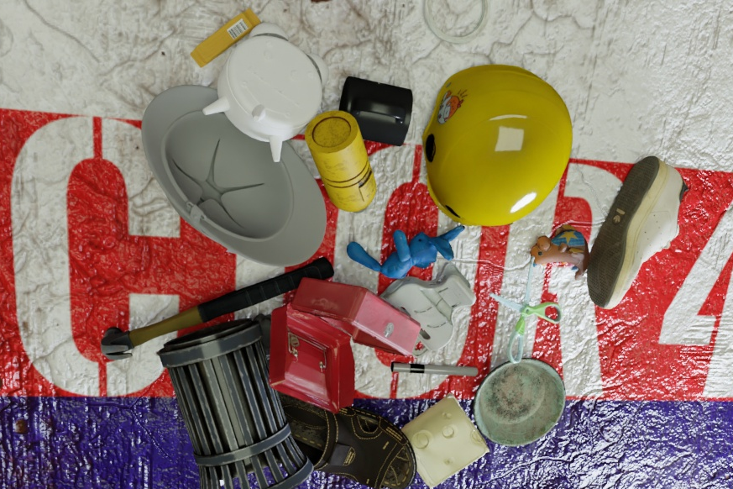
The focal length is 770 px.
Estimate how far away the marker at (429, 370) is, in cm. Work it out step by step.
Edges: (390, 366), (478, 371)
True span across the view ~ 14.1 cm
Span in pixels = sqrt((478 - 390)**2 + (371 - 366)**2) = 88 px
Depth = focal length * true span / span in pixels = 770 * 14.1 / 88 = 123.4 cm
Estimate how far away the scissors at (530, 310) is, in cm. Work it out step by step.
Edges: (531, 256), (512, 363)
True span across the view ~ 16.7 cm
Span in pixels = sqrt((531 - 512)**2 + (363 - 256)**2) = 109 px
Depth = focal length * true span / span in pixels = 770 * 16.7 / 109 = 118.0 cm
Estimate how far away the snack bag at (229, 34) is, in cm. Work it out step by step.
Edges: (194, 60), (255, 14)
True span across the view ~ 10.0 cm
Span in pixels = sqrt((255 - 194)**2 + (60 - 14)**2) = 76 px
Depth = focal length * true span / span in pixels = 770 * 10.0 / 76 = 101.3 cm
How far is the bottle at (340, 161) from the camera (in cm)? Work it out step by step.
Edges: (323, 112), (361, 211)
True span across the view ~ 14.2 cm
Span in pixels = sqrt((361 - 323)**2 + (211 - 112)**2) = 106 px
Depth = focal length * true span / span in pixels = 770 * 14.2 / 106 = 103.2 cm
